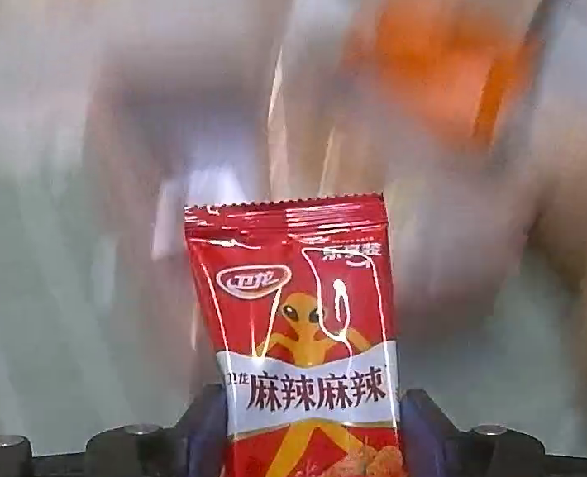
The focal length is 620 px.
Prompt: Which one is less deep in the scene, the point at (334, 249) or the point at (280, 122)? Answer in JSON.
Response: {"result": "point at (334, 249)"}

Prompt: Going by depth from the camera, is the point at (121, 101) the nearer one relative to the point at (81, 366)? Answer in JSON.
Response: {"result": false}

Prompt: What depth would a depth sensor at the camera report for the point at (20, 331)? (Unit: meters) Answer in JSON.
Response: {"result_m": 0.298}

Prompt: How far back from the lens is the point at (2, 397)? (Unit: meters) Answer in JSON.
Response: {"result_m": 0.270}

